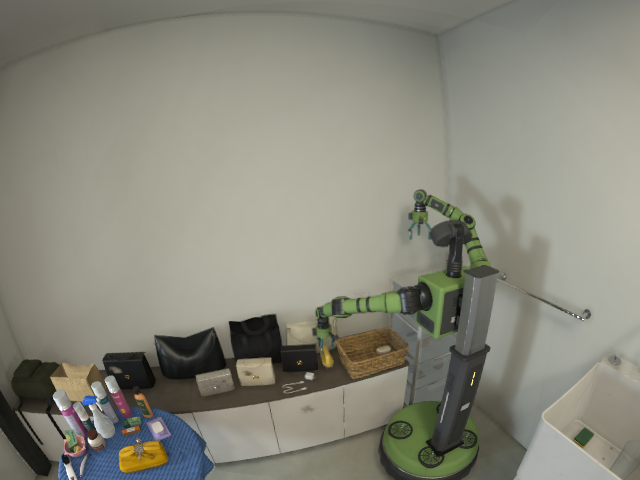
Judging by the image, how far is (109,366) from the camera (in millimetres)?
1289

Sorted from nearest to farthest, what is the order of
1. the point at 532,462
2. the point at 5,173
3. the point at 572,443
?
the point at 572,443, the point at 532,462, the point at 5,173

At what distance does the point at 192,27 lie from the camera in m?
1.233

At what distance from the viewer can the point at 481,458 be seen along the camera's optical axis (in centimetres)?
127.2

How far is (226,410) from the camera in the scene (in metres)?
1.307

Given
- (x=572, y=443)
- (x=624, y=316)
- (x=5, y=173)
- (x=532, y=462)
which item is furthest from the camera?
(x=5, y=173)

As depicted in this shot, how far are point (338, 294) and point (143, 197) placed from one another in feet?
4.088

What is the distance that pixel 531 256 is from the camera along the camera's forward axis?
1.293 m

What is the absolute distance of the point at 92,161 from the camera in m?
1.242

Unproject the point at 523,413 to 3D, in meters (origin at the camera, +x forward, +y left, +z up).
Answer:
(1.303, -1.203, -1.026)

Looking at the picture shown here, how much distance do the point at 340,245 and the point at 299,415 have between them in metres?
0.989

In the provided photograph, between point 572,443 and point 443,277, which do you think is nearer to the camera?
point 572,443

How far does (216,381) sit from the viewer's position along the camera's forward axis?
4.492 ft

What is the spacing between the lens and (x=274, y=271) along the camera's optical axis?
5.488 ft

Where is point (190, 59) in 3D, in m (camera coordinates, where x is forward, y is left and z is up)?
(1.280, 0.670, 0.934)

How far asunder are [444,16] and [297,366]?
2.192m

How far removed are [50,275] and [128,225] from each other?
2.103ft

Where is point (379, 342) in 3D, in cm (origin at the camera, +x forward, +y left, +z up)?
(173.6, -35.9, -61.8)

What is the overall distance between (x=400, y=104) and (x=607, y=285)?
4.869 ft

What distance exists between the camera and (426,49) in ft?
5.350

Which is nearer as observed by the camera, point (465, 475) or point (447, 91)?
point (465, 475)

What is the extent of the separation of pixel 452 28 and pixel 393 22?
39.5 centimetres

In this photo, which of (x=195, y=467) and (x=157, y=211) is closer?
(x=195, y=467)
